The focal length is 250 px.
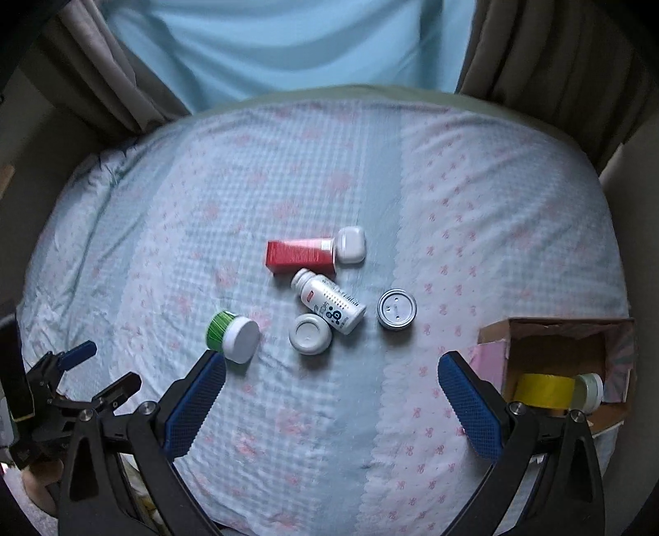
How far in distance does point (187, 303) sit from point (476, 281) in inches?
20.24

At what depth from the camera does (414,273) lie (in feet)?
1.248

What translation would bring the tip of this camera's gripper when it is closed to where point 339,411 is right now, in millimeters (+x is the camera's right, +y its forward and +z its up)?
(14, 200, -159)

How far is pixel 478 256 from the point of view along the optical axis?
35.1 centimetres

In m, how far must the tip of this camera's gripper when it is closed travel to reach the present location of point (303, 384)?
0.255

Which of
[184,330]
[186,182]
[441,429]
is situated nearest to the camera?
[441,429]

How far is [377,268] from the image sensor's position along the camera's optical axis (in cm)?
39.1

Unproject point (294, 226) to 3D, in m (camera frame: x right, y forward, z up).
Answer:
(-0.061, 0.441, 0.087)

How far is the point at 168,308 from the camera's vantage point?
443 mm

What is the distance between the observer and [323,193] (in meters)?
0.453

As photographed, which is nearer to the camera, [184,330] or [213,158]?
[184,330]

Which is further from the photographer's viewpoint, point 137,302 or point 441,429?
point 137,302

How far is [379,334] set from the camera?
356mm

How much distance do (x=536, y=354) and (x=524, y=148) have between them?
1.272ft

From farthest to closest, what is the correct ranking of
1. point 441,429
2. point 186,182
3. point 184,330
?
point 186,182 → point 184,330 → point 441,429

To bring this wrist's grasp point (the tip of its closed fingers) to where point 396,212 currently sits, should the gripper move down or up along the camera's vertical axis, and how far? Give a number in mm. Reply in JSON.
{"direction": "up", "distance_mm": 146}

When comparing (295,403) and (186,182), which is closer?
(295,403)

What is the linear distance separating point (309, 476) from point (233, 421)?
0.153m

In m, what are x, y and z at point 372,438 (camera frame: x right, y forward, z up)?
(0.062, 0.308, -0.235)

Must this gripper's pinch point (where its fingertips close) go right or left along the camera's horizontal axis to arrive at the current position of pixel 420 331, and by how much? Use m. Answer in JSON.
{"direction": "right", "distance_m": 0.134}

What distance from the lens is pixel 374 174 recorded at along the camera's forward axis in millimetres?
445

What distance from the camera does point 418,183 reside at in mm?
414

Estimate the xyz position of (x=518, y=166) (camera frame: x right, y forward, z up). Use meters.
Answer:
(0.357, 0.344, 0.207)

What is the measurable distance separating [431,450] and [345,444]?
130mm

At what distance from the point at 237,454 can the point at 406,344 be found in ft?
1.096

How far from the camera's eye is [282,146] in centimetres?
51.5

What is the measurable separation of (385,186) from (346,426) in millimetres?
404
